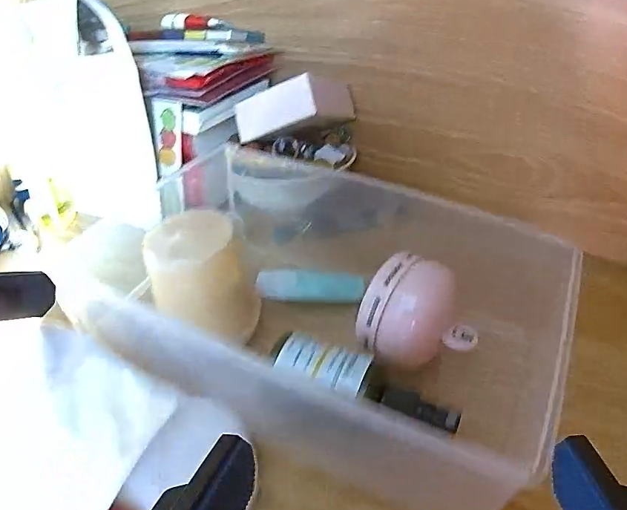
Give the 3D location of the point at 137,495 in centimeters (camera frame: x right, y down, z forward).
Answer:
(-8.0, 9.7, 16.6)

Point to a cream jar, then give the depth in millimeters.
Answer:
[201,274], 231 millimeters

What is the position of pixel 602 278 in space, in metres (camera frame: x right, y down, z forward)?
(0.233, 0.013, 0.318)

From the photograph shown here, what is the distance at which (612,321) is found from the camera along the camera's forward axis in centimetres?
27.8

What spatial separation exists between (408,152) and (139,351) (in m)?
0.266

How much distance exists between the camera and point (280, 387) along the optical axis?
164mm

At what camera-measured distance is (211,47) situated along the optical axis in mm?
324

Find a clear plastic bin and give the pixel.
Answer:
[409,463]

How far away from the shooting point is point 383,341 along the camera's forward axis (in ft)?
0.716

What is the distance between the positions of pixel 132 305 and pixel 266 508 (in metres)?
0.111

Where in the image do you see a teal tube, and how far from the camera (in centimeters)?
[309, 286], 29.6 centimeters

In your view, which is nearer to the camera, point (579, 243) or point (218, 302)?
point (218, 302)

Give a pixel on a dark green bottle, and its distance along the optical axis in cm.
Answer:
(364, 378), 19.8 cm

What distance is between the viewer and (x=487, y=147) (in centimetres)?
34.3

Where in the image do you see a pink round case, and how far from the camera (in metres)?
(409, 307), 0.212 metres

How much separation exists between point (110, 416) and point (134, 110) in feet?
0.720

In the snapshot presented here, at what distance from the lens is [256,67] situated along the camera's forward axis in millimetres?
358

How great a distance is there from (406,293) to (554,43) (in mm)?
224

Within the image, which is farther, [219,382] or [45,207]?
[45,207]

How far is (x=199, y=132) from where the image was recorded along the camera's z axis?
335 millimetres

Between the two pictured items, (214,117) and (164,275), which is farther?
(214,117)

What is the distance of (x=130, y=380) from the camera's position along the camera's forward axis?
0.199 meters
